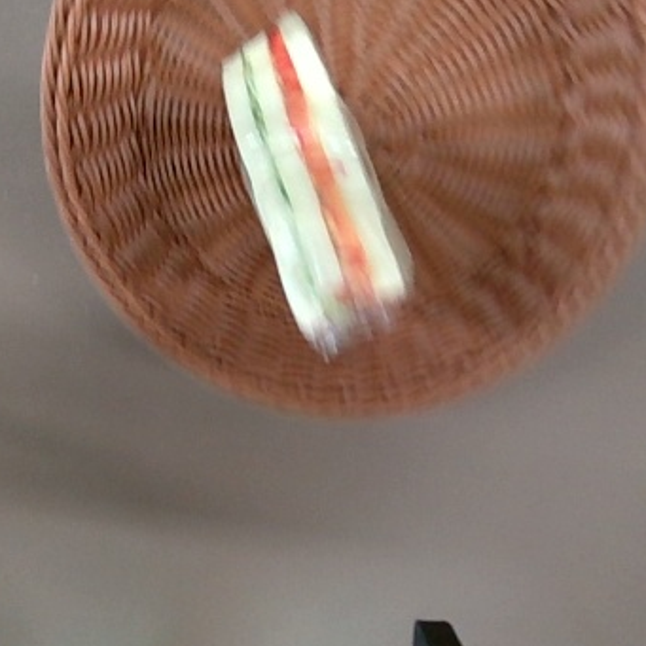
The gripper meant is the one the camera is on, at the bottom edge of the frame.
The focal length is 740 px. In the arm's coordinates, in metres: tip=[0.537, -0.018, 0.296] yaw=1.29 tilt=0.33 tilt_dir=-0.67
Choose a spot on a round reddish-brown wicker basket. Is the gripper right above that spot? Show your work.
Round reddish-brown wicker basket: at (506, 65)
Going straight down, the gripper lands at: (297, 254)
Offset right in the image ≈ 0.104 m
Offset up in the image ≈ 0.102 m
Image right, in the arm's axes = (cos(yaw), sin(yaw)) = (cos(1.29), sin(1.29)) = (0.277, 0.961)
Image up, in the arm's axes = (-sin(yaw), cos(yaw)) = (-0.961, 0.277)
Move = offset right · image right + offset up · image up = 0.104 · (0.277, 0.961) + 0.102 · (-0.961, 0.277) = (-0.069, 0.128) m
Target = tip + move = (0.537, -0.018) + (-0.069, 0.128) = (0.468, 0.110) m
Length of the move = √((-0.069)² + 0.128²) = 0.145 m
Lined up (within 0.02 m)? 0.145 ≥ 0.02, so no
